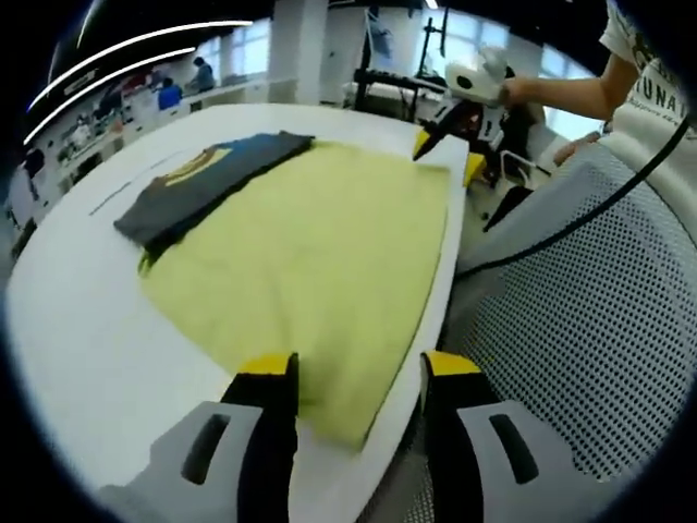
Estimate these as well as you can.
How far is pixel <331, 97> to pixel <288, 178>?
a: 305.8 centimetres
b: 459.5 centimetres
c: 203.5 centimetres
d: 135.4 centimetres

b

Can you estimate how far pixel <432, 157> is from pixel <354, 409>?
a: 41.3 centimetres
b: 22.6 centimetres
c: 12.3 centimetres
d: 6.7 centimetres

a

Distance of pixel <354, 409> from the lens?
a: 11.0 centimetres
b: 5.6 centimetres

a

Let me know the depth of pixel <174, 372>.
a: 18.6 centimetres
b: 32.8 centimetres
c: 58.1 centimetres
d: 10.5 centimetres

d

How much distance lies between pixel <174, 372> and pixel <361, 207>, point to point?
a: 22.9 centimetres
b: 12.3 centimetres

a

